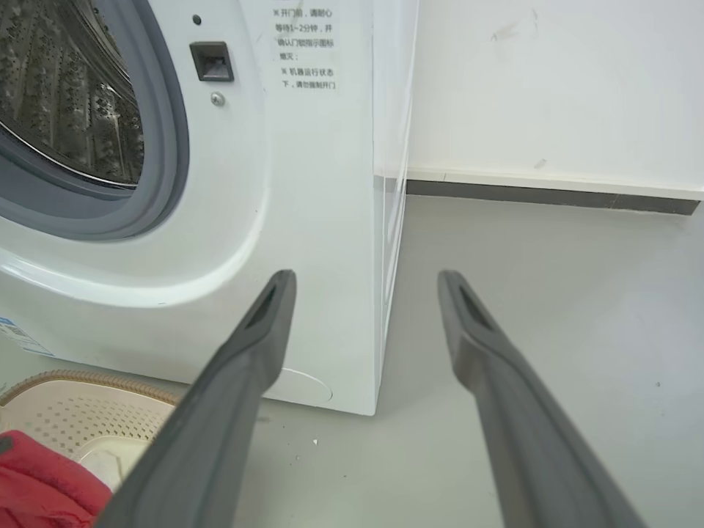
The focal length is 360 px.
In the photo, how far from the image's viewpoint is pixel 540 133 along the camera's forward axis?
77.3 centimetres

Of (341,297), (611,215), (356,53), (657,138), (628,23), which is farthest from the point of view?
(611,215)

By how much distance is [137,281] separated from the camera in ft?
1.347

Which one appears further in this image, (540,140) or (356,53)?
(540,140)

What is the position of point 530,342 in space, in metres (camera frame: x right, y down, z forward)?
(0.312, 0.137, 0.622)

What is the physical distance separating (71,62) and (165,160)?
1.728 ft

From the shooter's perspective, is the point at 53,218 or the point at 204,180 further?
the point at 53,218

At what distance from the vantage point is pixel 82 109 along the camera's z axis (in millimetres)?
596

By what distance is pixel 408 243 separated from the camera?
32.29 inches

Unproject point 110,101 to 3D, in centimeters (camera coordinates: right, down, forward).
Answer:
(-43.3, -29.2, 64.0)

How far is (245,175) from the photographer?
27.6cm

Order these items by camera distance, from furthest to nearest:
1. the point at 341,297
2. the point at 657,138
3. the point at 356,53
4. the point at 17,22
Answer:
the point at 657,138 → the point at 17,22 → the point at 341,297 → the point at 356,53

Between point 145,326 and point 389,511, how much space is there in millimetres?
388

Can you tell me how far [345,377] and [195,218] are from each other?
255 mm

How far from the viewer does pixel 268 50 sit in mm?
190

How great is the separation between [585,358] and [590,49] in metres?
0.567

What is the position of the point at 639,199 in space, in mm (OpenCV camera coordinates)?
(681, -154, 820)

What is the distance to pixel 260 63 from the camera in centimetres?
19.6

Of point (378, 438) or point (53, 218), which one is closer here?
point (53, 218)

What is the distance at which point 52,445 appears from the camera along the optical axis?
0.487m

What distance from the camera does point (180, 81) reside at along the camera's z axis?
0.768ft

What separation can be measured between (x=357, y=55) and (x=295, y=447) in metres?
0.514

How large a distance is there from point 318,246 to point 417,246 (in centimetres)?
55.9
